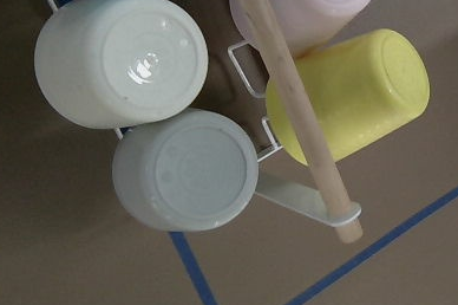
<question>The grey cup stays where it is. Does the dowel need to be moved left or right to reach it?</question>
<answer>left</answer>
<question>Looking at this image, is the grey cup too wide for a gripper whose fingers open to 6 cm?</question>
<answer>yep</answer>
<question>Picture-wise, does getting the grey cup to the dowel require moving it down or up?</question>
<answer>up</answer>
